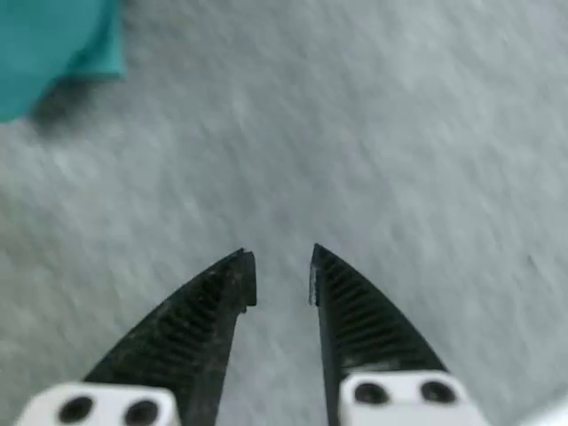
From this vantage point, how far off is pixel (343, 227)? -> 232 mm from the camera.
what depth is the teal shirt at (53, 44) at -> I'd estimate 184 mm.
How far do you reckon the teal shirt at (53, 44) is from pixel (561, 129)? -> Best guess: 282 mm.
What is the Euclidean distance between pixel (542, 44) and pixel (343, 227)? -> My estimate is 160 mm.
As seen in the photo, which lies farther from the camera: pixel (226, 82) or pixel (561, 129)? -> Pixel (561, 129) is further.
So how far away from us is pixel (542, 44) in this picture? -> The camera is 237 mm from pixel (542, 44).
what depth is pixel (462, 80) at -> 232 mm, roughly.
